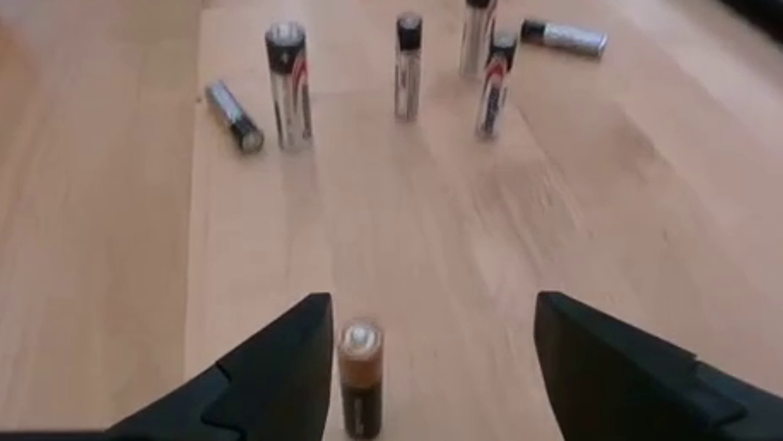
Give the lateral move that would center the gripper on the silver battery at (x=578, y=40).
Right 0.09 m
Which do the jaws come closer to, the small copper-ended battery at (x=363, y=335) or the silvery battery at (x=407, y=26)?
The small copper-ended battery
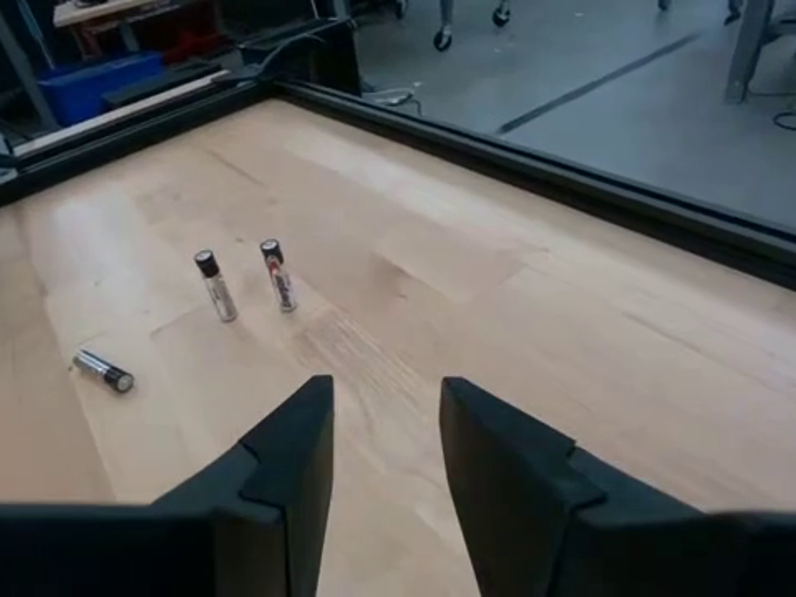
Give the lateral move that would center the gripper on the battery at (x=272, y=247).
Left 0.05 m
